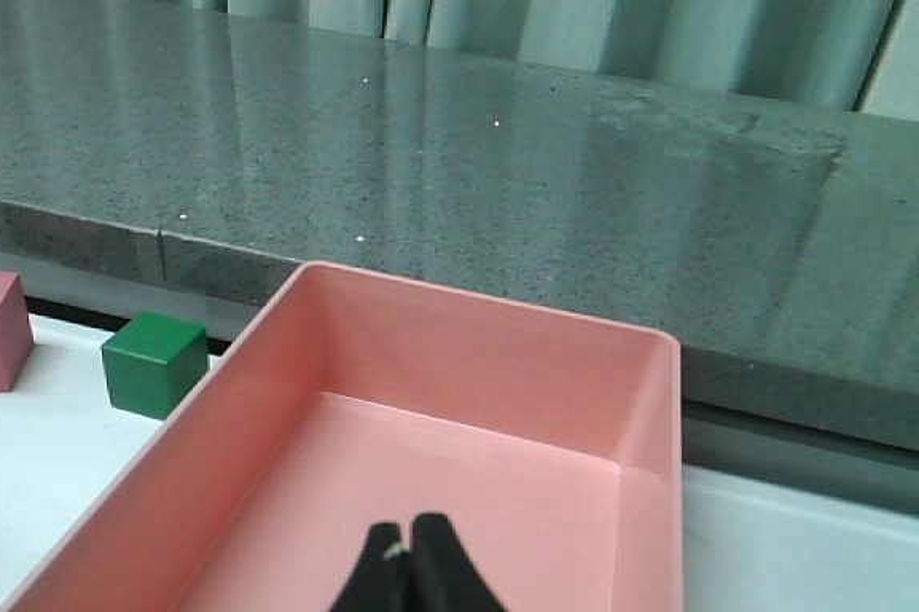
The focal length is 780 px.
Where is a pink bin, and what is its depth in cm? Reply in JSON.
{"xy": [375, 397], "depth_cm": 53.4}
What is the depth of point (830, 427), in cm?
47.4
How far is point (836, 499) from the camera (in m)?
0.506
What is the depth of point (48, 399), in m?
0.525
